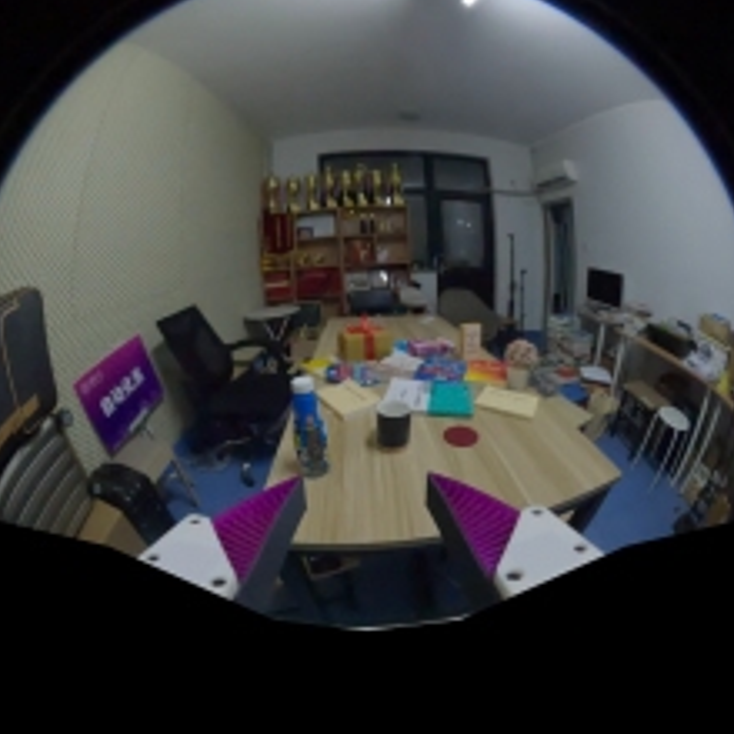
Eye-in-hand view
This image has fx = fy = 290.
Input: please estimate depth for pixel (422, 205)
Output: 3.43 metres
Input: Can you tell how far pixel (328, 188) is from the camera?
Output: 3.12 metres
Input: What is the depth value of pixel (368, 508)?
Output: 0.51 metres
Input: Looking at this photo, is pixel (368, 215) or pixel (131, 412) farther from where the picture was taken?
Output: pixel (368, 215)
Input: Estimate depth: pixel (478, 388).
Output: 0.93 metres
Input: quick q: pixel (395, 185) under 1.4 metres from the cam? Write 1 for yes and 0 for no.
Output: 0
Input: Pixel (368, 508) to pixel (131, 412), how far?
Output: 1.43 metres
